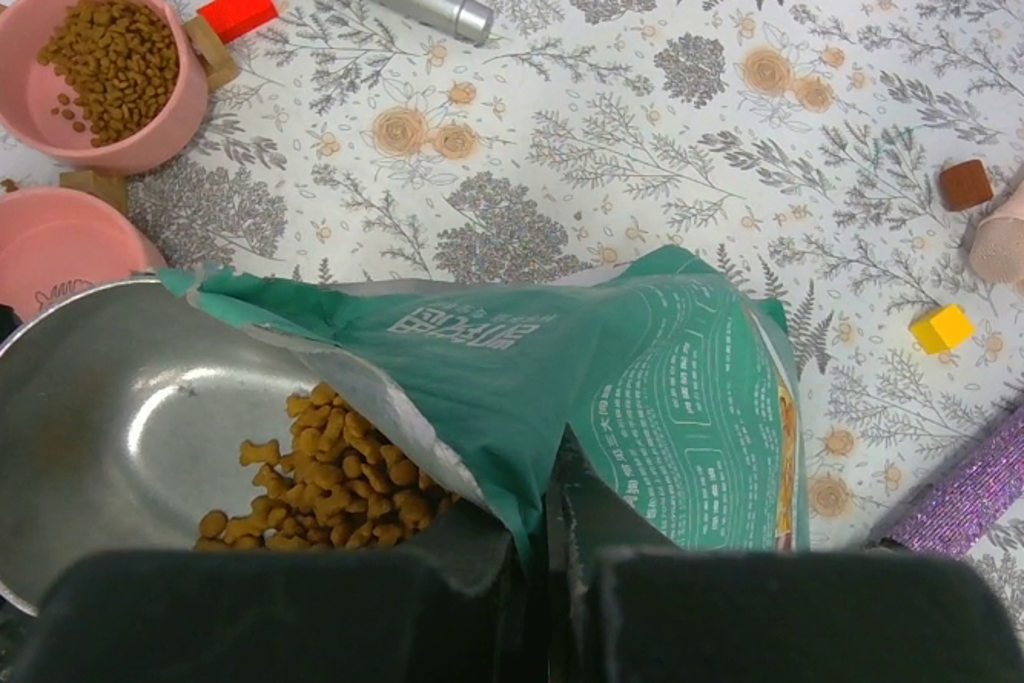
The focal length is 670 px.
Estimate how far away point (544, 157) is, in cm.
49.3
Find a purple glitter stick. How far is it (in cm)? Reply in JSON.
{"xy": [994, 467], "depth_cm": 44.1}
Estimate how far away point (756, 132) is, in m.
0.510
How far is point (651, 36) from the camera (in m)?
0.518
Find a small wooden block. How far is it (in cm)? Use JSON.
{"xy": [94, 188], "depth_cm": 42.5}
